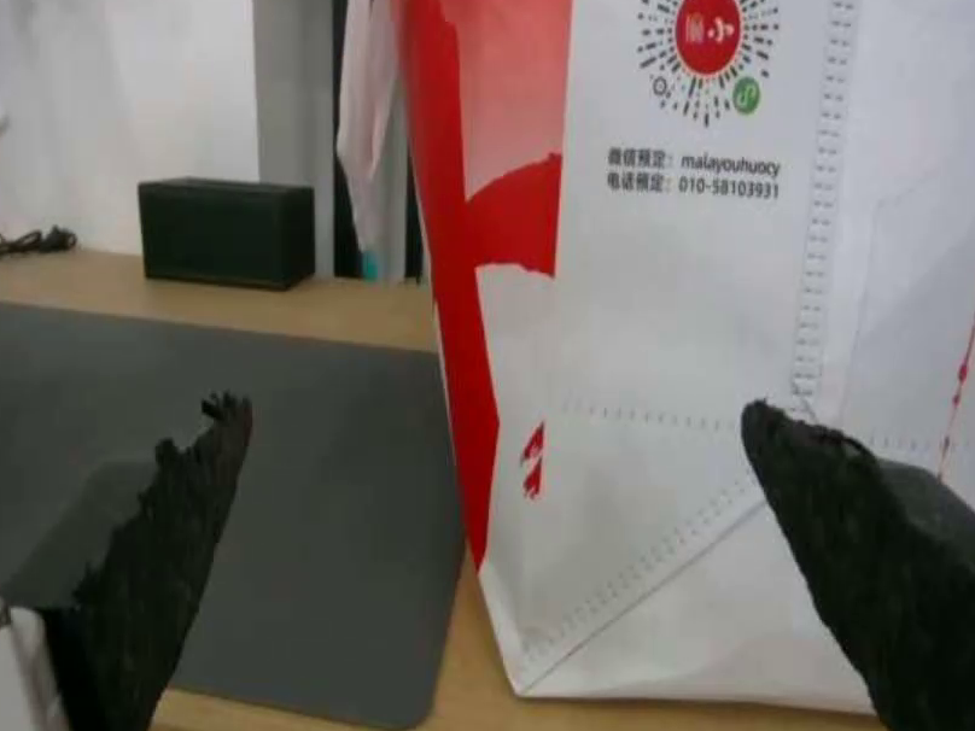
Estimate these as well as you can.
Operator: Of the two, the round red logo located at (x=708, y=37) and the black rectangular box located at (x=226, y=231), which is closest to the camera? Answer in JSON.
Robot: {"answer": "round red logo"}
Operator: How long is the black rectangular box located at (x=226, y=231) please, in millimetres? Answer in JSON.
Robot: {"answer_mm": 229}
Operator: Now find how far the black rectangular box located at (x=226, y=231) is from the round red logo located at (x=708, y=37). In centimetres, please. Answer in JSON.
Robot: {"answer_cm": 69.6}
